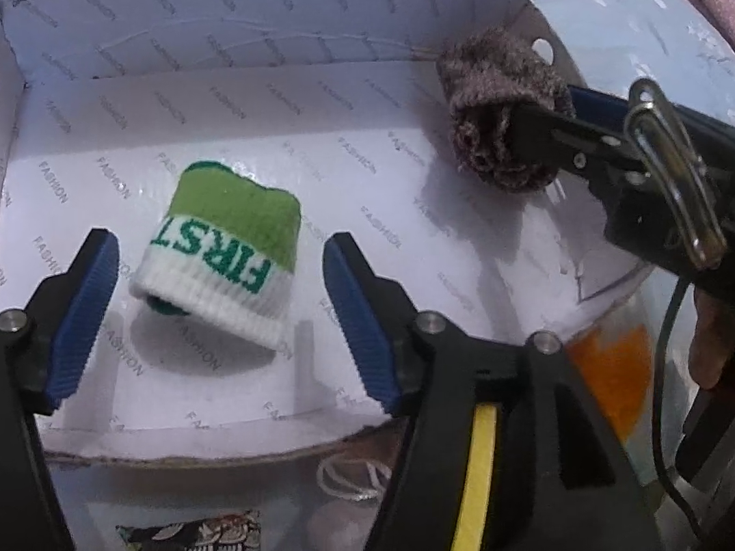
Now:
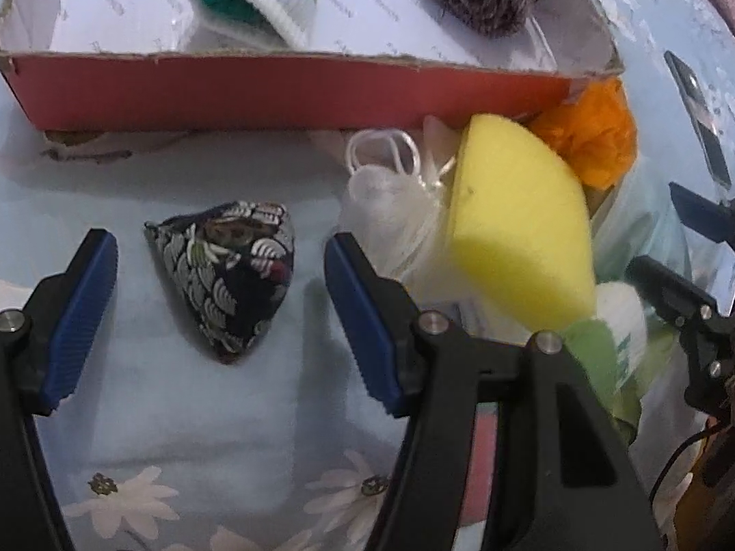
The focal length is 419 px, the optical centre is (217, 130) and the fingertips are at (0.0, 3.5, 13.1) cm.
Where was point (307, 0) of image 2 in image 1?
[281, 284]
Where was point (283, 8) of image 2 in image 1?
[250, 311]
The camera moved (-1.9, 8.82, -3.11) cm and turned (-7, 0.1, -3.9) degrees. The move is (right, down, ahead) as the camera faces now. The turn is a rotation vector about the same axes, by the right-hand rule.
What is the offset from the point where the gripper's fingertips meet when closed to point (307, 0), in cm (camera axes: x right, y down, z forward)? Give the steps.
Same point in image 1: (281, 284)
Lens distortion: small
With the camera's turn undone = (281, 284) rotated by (7, -0.1, 3.9) degrees = (269, 232)
Disparity in y = 232 - 0 = 232 px
Pixels from centre = 232 - 130 = 102 px
Depth = (focal length * move down - pixels from centre * move ahead) / disparity = (419 * 8.82 - 102 * (-3.11)) / 232 = (3695.58 - (-317.22)) / 232 = 4012.8 / 232 = 17.3 cm
Right of the camera ≈ 3.9 cm
Down from the camera ≈ -5.7 cm
From the fingertips = (right, down, depth) - fingertips = (3.9, -5.7, 17.3) - (0.0, 3.5, 13.1) = (3.9, -9.2, 4.2) cm
Is that point where the fingertips would close? no
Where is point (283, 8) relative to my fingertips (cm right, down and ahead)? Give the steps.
Same point in image 1: (250, 311)
Lens distortion: small
With the camera's turn undone = (250, 311) rotated by (7, -0.1, 3.9) degrees = (238, 255)
Disparity in y = 255 - 8 = 247 px
Pixels from centre = 255 - 130 = 125 px
Depth = (focal length * move down - pixels from centre * move ahead) / disparity = (419 * 8.82 - 125 * (-3.11)) / 247 = (3695.58 - (-388.75)) / 247 = 4084.33 / 247 = 16.5 cm
Right of the camera ≈ 2.7 cm
Down from the camera ≈ -5.0 cm
From the fingertips = (right, down, depth) - fingertips = (2.7, -5.0, 16.5) - (0.0, 3.5, 13.1) = (2.7, -8.5, 3.4) cm
Is that point where the fingertips would close? no
